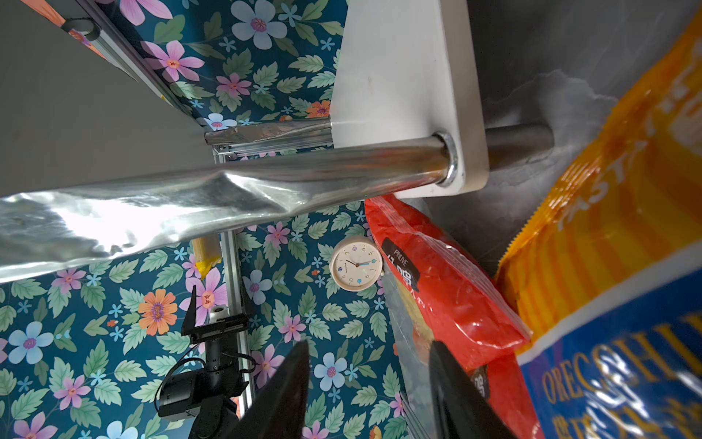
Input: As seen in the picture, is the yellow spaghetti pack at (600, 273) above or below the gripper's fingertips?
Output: Above.
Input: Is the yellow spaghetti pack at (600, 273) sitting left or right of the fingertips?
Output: Right.
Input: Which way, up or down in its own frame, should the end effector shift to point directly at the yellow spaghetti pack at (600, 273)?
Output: Up.
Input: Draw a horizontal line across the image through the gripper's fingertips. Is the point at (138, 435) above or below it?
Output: Below.
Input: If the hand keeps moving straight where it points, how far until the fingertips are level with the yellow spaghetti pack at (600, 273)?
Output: Roughly 0.6 cm.
